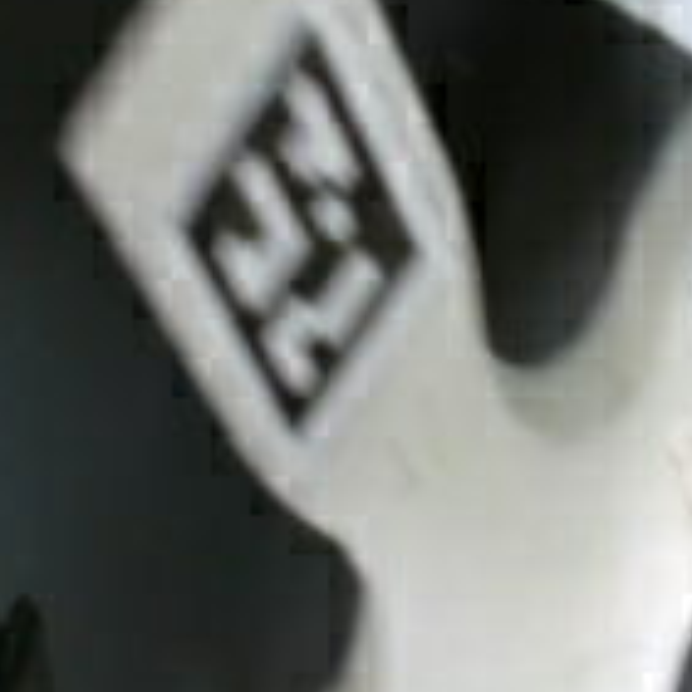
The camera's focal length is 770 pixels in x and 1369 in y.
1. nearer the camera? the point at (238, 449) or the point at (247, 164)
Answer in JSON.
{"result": "point at (247, 164)"}
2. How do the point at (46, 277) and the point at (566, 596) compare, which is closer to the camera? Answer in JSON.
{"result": "point at (566, 596)"}
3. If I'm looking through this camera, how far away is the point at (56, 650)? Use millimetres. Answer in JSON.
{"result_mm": 136}
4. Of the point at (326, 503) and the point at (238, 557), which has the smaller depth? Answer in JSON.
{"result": "point at (326, 503)"}
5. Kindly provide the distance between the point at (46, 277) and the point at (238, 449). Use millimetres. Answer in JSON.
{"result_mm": 35}
